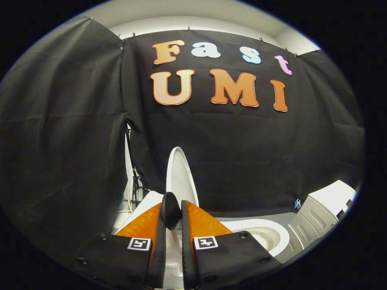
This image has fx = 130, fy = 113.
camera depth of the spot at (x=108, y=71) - 77 centimetres.
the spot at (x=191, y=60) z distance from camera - 89 centimetres.
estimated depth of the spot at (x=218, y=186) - 113 centimetres.
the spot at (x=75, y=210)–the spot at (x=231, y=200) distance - 132 centimetres.
